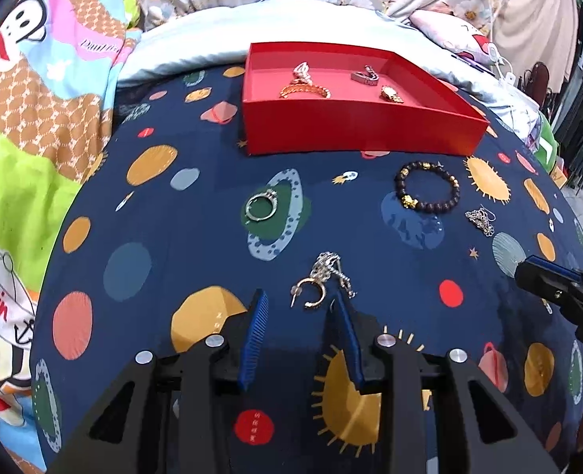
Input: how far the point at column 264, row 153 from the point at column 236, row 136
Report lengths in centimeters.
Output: 4.4
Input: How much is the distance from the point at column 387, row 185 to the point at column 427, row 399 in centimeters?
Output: 15.4
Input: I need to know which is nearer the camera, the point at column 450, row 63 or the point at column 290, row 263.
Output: point at column 290, row 263
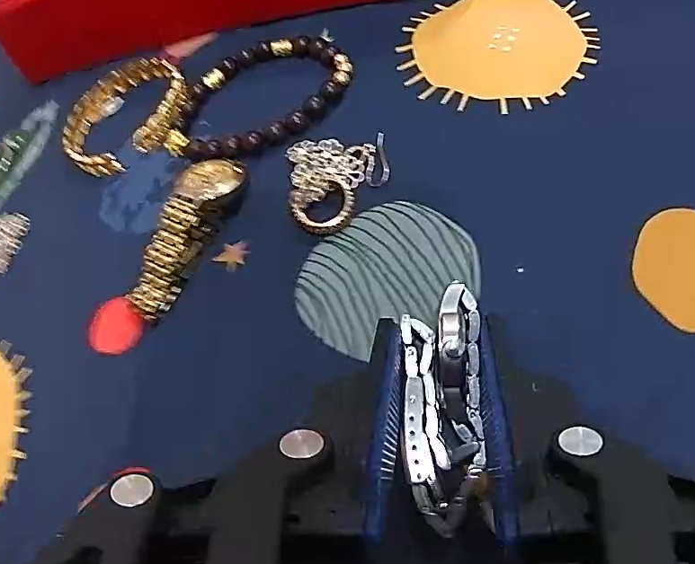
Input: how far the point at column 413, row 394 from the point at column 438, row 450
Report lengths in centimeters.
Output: 1.3
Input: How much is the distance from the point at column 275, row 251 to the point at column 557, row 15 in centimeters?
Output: 13.0
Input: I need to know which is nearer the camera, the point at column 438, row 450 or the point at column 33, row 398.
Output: point at column 438, row 450
